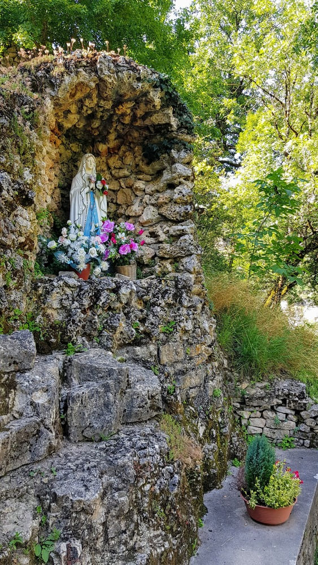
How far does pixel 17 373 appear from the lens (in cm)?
270

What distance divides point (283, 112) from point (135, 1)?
167 inches

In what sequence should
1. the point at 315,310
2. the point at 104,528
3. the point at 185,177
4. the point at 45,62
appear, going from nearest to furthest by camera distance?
the point at 104,528 → the point at 45,62 → the point at 185,177 → the point at 315,310

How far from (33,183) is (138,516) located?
3153 millimetres

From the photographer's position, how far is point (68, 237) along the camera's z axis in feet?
13.5

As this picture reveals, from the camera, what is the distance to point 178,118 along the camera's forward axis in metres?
5.07

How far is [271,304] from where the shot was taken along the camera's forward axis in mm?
6879

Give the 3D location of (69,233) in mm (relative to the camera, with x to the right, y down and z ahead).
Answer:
(-1103, -600, 4305)

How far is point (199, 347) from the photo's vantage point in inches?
178

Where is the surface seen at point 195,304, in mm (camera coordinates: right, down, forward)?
(481, 297, 4664)

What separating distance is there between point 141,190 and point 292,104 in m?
5.41

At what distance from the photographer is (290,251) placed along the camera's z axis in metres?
6.16

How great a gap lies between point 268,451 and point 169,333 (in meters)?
1.63

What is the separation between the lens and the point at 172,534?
2.93 m

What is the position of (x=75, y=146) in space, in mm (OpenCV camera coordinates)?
(-1235, -2006, 5176)

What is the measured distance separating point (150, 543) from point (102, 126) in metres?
4.96

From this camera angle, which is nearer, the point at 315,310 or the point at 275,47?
the point at 275,47

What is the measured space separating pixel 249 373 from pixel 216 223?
13.8 feet

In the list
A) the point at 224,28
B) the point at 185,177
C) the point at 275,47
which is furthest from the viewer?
the point at 224,28

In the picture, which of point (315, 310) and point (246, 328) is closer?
point (246, 328)

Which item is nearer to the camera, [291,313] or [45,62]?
[45,62]

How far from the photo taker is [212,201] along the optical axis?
8422 millimetres

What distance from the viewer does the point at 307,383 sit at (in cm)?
561
